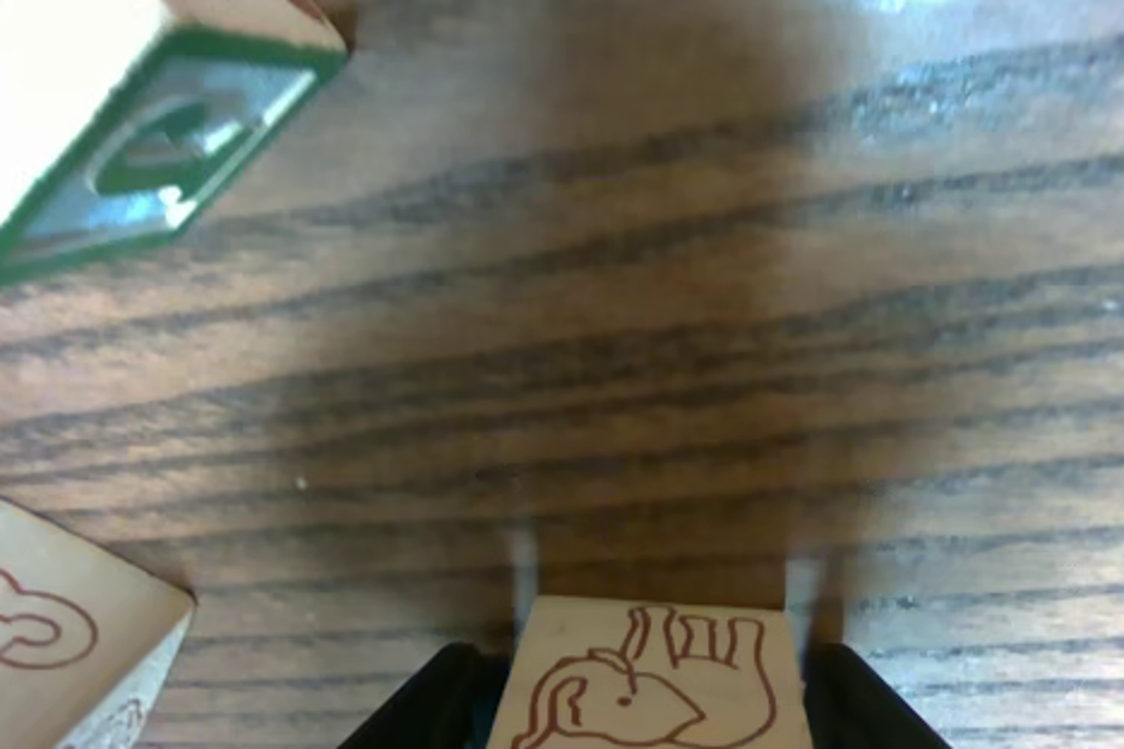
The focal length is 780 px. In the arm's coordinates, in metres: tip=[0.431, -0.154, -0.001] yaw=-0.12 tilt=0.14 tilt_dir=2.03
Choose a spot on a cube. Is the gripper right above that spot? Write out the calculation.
Cube: pixel (652, 747)
Going straight down, the gripper lands at: (624, 666)
Offset right in the image ≈ 0.004 m
Offset up in the image ≈ 0.010 m, after correcting for the viewing angle (in raw pixels, the point is below the landing spot)
Image right, in the arm's axes = (cos(yaw), sin(yaw)) = (cos(-0.12), sin(-0.12)) = (0.993, -0.120)
Image up, in the arm's axes = (-sin(yaw), cos(yaw)) = (0.120, 0.993)
Move = offset right · image right + offset up · image up = 0.004 · (0.993, -0.120) + 0.010 · (0.120, 0.993) = (0.005, 0.009) m
Target = tip + move = (0.431, -0.154) + (0.005, 0.009) = (0.436, -0.145) m
Distance to move = √(0.005² + 0.009²) = 0.010 m
Lined up (within 0.02 m)? 0.010 < 0.02, so yes
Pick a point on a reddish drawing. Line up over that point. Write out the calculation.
Reddish drawing: pixel (54, 625)
Going straight down, the gripper lands at: (624, 666)
Offset right in the image ≈ -0.064 m
Offset up in the image ≈ 0.011 m
Image right, in the arm's axes = (cos(yaw), sin(yaw)) = (cos(-0.12), sin(-0.12)) = (0.993, -0.120)
Image up, in the arm's axes = (-sin(yaw), cos(yaw)) = (0.120, 0.993)
Move = offset right · image right + offset up · image up = -0.064 · (0.993, -0.120) + 0.011 · (0.120, 0.993) = (-0.062, 0.019) m
Target = tip + move = (0.431, -0.154) + (-0.062, 0.019) = (0.369, -0.135) m
Distance to move = √((-0.062)² + 0.019²) = 0.065 m
Lined up to begin with (within 0.02 m)? 0.065 ≥ 0.02, so no
